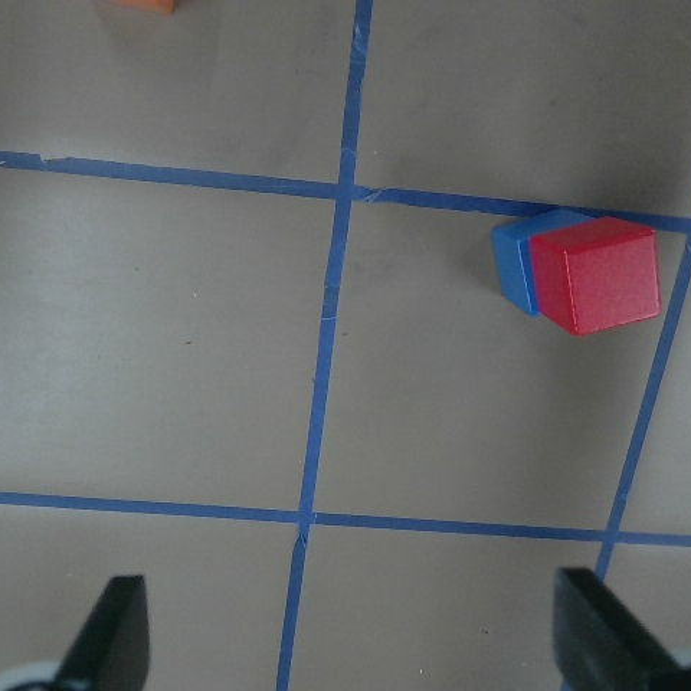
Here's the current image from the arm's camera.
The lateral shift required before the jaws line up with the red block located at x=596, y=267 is 14.4 centimetres to the right.
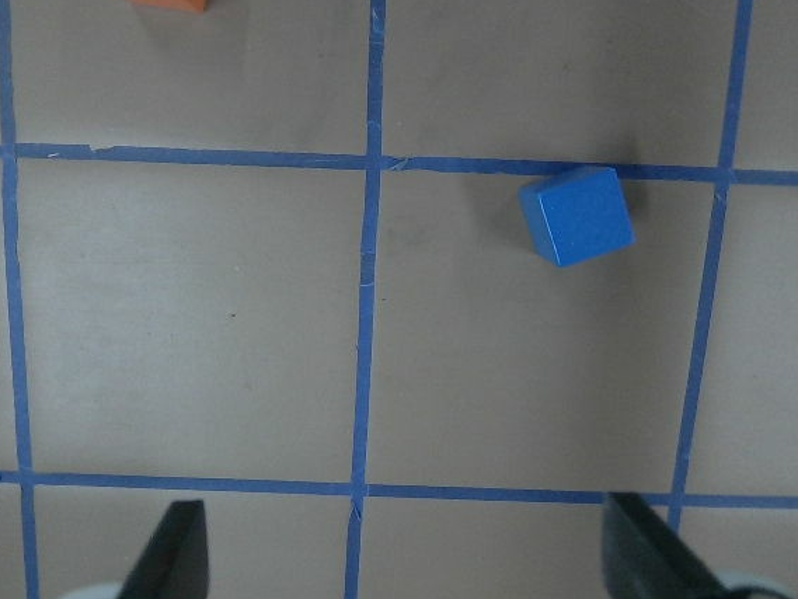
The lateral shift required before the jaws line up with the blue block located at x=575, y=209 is 12.2 centimetres to the right.
